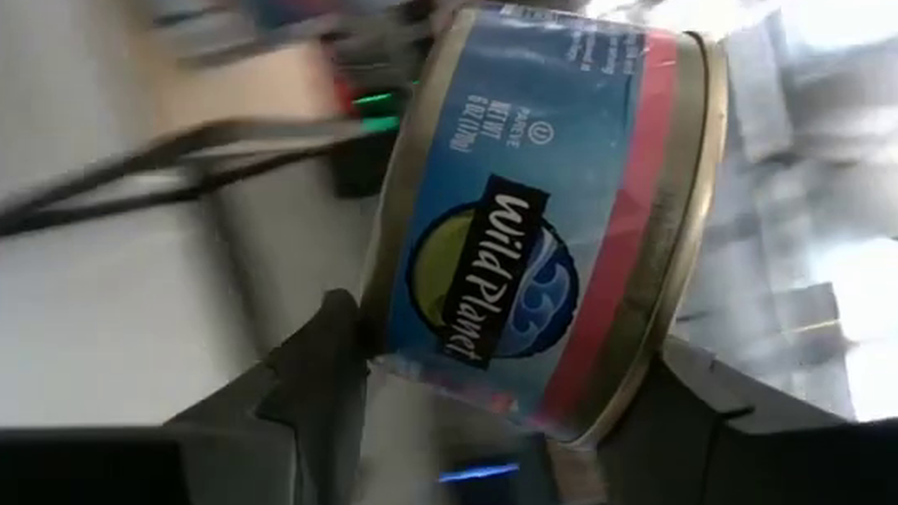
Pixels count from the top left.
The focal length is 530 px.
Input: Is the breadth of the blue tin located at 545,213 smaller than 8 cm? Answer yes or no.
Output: yes
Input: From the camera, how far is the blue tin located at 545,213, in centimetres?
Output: 7.9
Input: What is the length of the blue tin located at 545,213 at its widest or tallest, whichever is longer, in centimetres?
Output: 7.0
